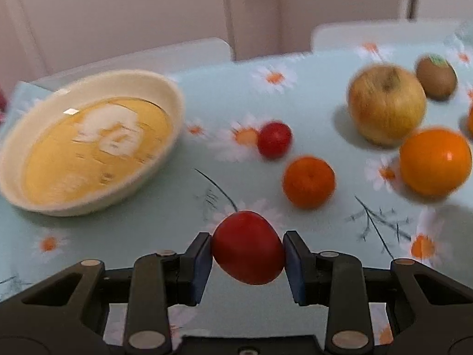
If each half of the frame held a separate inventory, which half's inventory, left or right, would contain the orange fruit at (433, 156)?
right
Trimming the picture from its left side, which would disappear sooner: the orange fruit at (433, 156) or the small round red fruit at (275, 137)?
the small round red fruit
